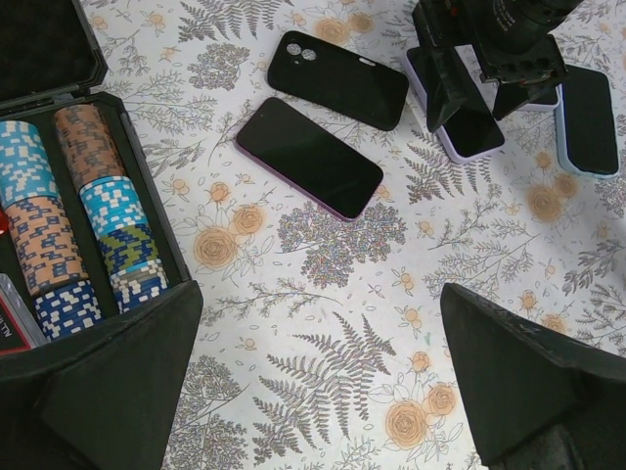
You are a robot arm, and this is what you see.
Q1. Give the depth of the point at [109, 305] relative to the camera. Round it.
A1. Roughly 31cm.

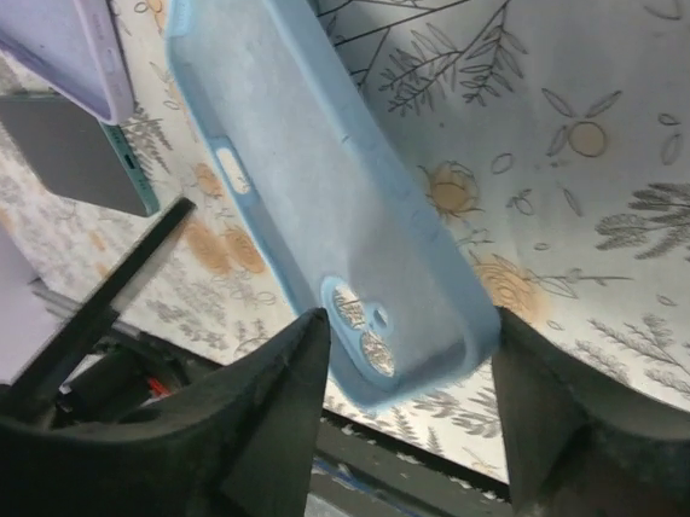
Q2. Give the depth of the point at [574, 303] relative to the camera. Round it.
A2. Roughly 15cm.

